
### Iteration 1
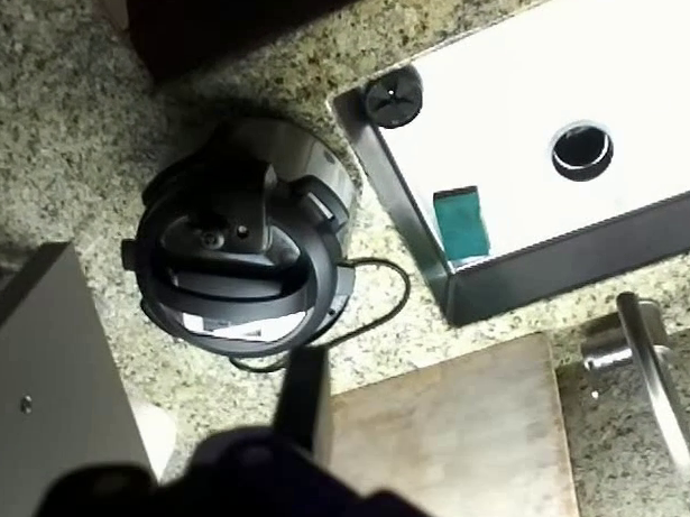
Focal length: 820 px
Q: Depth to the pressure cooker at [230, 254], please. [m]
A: 0.872 meters
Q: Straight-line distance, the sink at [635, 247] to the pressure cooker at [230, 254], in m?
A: 0.615 meters

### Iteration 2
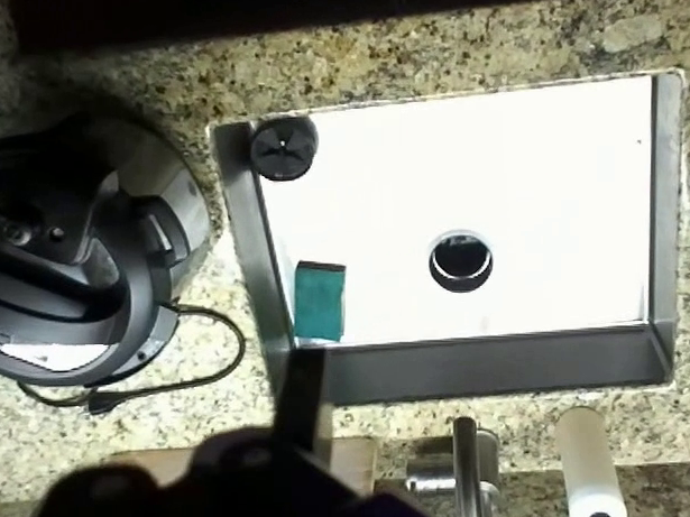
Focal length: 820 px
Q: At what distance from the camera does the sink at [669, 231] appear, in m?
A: 0.985 meters
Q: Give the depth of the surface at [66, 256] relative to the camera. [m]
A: 0.746 meters
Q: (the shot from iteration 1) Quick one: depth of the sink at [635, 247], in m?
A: 1.167 meters
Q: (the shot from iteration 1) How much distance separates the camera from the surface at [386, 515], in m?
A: 0.093 meters
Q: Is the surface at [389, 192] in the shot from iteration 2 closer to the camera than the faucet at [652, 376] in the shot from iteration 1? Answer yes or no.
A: no
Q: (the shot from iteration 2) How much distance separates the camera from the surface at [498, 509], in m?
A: 1.035 meters
